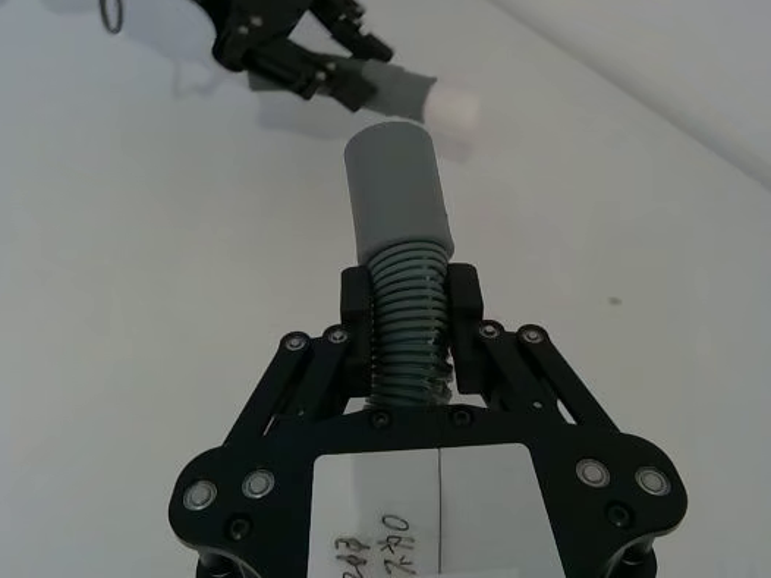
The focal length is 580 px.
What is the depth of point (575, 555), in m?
0.09
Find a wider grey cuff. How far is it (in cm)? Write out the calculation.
Position in the image: (395, 188)
Opposite edges: (350, 198), (441, 186)
Size in pixels = sqrt((441 - 350)^2 + (198 - 186)^2) = 92 px
Physical size: about 2.8 cm
Depth = focal length * physical size / size in pixels = 580 * 2.8 / 92 = 17.7 cm
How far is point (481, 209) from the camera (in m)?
0.34
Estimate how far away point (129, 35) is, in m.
0.45
